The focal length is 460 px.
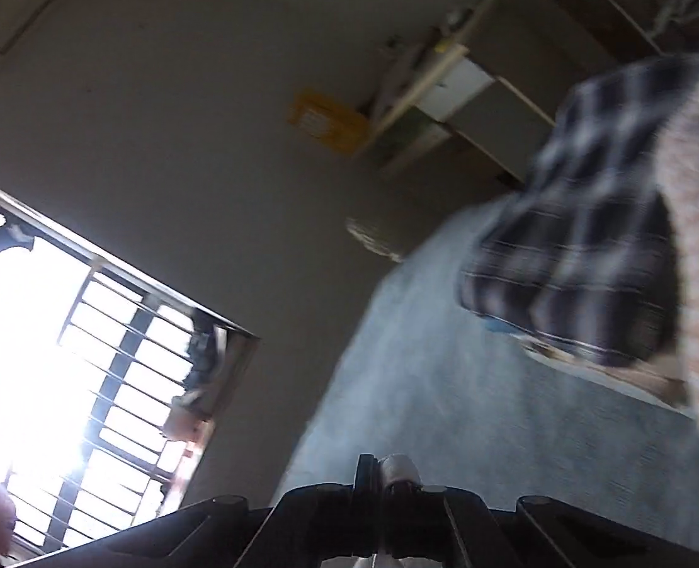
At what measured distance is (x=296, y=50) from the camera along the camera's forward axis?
1770 mm

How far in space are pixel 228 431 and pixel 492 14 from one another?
5.171 ft

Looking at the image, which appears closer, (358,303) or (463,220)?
(463,220)

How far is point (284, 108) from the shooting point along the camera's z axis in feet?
5.665

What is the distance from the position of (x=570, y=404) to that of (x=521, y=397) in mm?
74

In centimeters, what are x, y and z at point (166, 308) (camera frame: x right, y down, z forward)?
(-94.9, 10.7, 230.7)

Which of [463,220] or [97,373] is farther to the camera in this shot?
[97,373]

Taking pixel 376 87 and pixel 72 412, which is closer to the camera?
pixel 376 87

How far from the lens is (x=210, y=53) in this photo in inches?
66.90

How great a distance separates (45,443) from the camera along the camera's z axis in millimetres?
2020

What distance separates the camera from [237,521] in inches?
3.18

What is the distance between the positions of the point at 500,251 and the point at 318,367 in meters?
1.389

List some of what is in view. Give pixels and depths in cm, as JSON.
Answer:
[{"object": "navy plaid shirt", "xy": [580, 230], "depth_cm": 27.2}]

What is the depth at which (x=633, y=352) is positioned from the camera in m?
0.199

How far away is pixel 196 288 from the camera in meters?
1.611

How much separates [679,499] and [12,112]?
7.208 feet

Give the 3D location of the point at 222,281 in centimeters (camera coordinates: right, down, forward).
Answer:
(-45.1, -1.7, 163.6)

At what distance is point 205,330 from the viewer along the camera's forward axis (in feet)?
6.488
